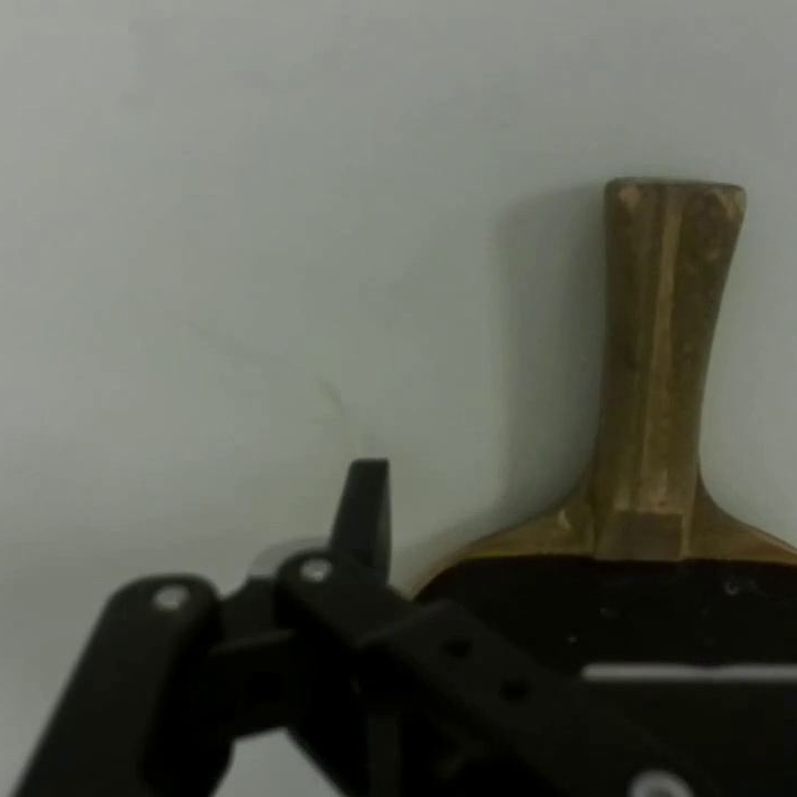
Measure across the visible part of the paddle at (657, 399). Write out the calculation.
Actual span ≈ 12.1 cm
Edges: (645, 662), (668, 180)
Apparent span = √((668 − 645)² + (662 − 180)²) = 483 px
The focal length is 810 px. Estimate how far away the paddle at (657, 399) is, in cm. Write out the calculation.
Depth = focal length × actual span ÷ apparent span = 810 × 12.1 ÷ 483 = 20.3 cm
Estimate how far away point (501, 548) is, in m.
0.23
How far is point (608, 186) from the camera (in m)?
0.20
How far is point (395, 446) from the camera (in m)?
0.23
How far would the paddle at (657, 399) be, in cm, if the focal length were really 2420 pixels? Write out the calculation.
Depth = focal length × actual span ÷ apparent span = 2420 × 12.1 ÷ 483 = 60.6 cm
